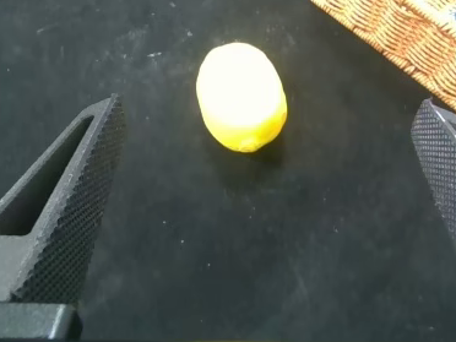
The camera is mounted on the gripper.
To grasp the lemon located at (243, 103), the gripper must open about 5.7 cm.
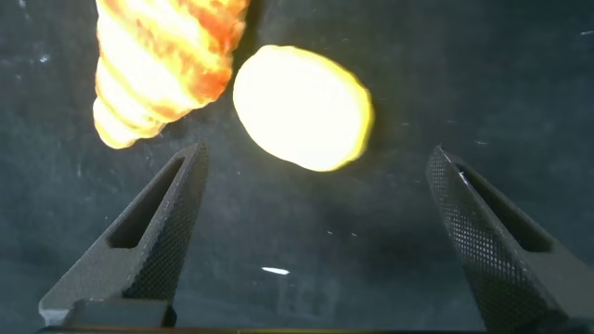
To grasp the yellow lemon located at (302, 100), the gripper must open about 7.5 cm.
